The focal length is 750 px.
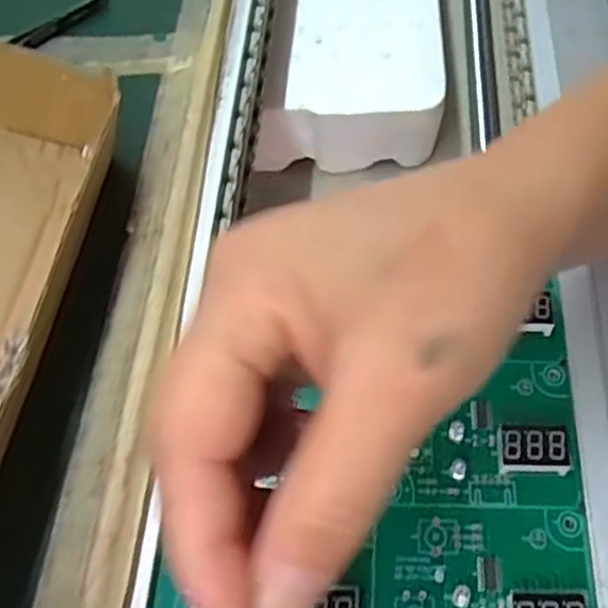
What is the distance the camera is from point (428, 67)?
0.409m

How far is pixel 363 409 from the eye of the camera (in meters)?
0.164

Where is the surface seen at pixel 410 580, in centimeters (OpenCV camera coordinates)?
(3.5, 8.8, 24.8)

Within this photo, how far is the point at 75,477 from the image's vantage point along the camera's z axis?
26.3 cm

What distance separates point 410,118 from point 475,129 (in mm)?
56

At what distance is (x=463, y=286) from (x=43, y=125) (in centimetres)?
21.9

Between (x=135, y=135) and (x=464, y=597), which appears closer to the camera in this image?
(x=464, y=597)

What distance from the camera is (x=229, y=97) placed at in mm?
350

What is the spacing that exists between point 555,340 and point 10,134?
0.779ft

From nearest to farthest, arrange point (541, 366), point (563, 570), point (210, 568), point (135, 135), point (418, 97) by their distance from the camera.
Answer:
point (210, 568)
point (563, 570)
point (541, 366)
point (135, 135)
point (418, 97)

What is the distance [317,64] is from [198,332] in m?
0.298

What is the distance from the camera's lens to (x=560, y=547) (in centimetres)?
24.6

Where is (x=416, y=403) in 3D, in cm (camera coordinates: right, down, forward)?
(2.5, 2.1, 16.3)

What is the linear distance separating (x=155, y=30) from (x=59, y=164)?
0.089 metres

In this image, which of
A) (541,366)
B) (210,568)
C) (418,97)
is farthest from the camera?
(418,97)

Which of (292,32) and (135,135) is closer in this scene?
(135,135)

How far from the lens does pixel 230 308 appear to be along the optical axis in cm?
16.3

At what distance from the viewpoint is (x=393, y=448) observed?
6.44 inches

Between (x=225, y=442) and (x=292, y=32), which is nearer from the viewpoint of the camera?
(x=225, y=442)

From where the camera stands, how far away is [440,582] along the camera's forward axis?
0.247 metres

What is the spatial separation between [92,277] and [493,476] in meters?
0.163

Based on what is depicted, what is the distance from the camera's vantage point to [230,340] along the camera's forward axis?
6.42 inches

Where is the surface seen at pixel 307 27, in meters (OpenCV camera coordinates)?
(0.001, -0.166, 0.436)
